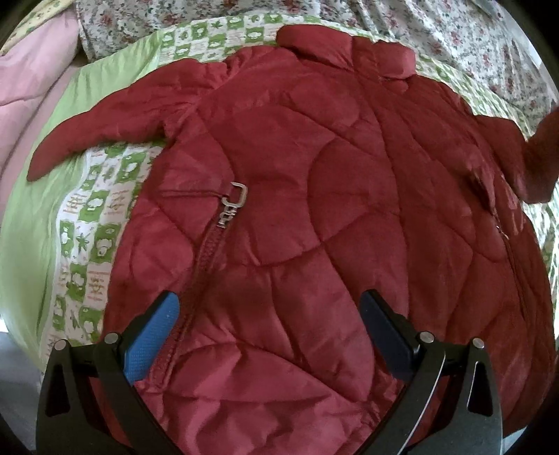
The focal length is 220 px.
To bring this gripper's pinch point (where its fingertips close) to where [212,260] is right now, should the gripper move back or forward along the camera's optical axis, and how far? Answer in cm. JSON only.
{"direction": "forward", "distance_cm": 2.8}

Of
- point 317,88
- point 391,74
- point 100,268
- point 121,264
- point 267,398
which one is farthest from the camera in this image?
point 391,74

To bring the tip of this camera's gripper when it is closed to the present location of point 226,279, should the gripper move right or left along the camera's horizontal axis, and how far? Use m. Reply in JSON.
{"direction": "left", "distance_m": 0.031}

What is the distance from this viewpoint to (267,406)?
0.351ft

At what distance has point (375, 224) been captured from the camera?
162 mm

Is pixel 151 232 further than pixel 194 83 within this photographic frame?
No

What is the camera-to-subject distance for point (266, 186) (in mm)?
176

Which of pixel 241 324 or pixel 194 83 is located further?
pixel 194 83

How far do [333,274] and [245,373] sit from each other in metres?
0.094

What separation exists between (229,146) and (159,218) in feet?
0.303

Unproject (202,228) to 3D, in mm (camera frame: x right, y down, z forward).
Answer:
(-54, -1, 168)

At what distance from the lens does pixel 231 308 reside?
0.144m

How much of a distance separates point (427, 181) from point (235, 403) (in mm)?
253

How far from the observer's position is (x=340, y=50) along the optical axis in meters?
0.255

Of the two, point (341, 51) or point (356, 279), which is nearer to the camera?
point (356, 279)

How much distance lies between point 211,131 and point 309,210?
129 millimetres

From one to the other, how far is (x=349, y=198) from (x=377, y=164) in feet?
0.178

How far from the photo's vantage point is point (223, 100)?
21.2 cm

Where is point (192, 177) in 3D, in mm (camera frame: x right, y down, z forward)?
(-65, -43, 170)

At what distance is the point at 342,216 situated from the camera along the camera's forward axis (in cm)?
16.4

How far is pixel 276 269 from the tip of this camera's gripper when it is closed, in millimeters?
23

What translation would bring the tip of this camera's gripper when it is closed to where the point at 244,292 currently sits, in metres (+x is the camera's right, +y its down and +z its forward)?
(-0.017, 0.010, 0.017)

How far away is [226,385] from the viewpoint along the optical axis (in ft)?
0.380

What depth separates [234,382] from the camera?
0.118 meters

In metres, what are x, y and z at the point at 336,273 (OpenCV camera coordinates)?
(0.049, 0.032, 0.150)

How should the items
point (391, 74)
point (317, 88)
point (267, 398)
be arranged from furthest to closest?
1. point (391, 74)
2. point (317, 88)
3. point (267, 398)

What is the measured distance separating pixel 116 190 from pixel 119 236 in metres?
0.067
